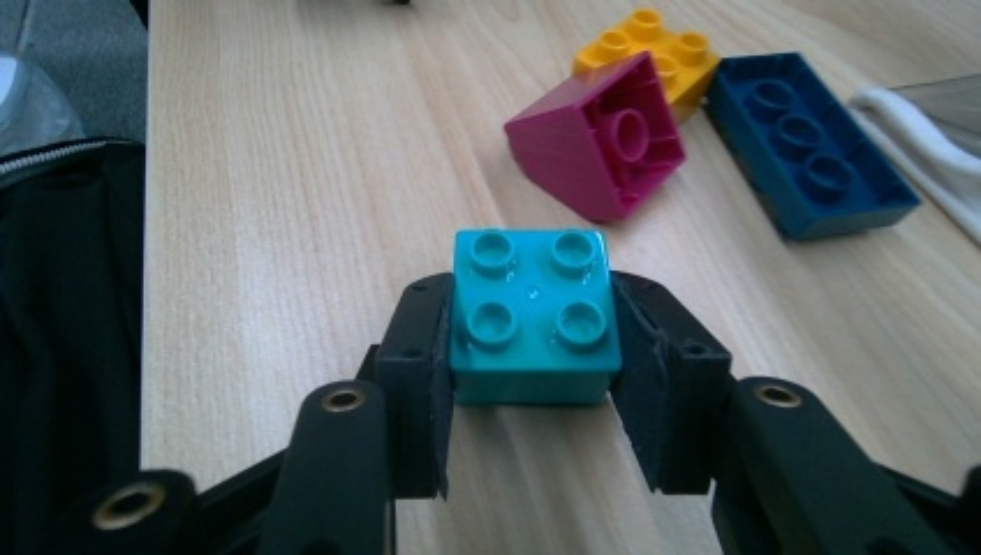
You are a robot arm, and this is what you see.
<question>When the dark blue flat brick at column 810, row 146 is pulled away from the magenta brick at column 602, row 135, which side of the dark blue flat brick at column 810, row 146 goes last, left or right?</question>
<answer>Left.</answer>
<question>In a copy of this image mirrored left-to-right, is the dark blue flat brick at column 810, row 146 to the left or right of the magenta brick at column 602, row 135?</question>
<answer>Left.</answer>
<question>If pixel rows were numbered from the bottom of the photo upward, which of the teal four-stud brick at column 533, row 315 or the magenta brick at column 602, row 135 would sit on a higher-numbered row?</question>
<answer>The magenta brick.</answer>
